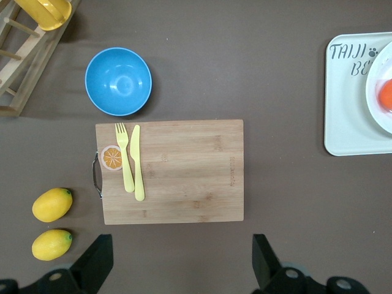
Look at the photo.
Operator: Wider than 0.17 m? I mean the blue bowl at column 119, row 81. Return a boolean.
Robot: false
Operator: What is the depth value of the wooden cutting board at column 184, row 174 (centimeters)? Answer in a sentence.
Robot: In this image, the depth of the wooden cutting board at column 184, row 174 is roughly 54.4 cm.
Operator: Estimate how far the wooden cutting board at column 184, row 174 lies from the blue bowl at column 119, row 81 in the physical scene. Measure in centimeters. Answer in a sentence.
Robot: The direct distance between the blue bowl at column 119, row 81 and the wooden cutting board at column 184, row 174 works out to 25.1 cm.
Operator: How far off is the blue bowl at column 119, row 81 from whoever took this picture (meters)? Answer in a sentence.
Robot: Looking through the camera, the blue bowl at column 119, row 81 is about 0.515 m away.
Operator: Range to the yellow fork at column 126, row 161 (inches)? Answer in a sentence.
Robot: Along the camera's viewing axis, the yellow fork at column 126, row 161 is 21.0 in out.
